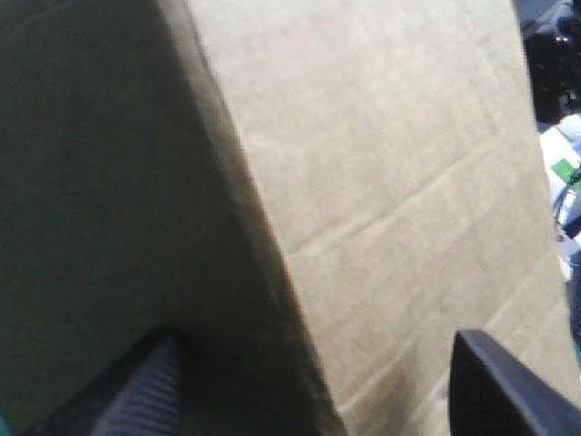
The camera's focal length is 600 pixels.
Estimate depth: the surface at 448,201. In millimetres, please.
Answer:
approx. 150 mm
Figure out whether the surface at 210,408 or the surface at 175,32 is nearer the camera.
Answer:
the surface at 175,32
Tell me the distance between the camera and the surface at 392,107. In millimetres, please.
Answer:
approx. 134 mm
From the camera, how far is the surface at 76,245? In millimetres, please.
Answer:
approx. 126 mm
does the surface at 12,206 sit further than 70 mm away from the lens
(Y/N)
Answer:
Y
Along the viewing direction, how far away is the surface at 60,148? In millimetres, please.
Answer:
approx. 116 mm
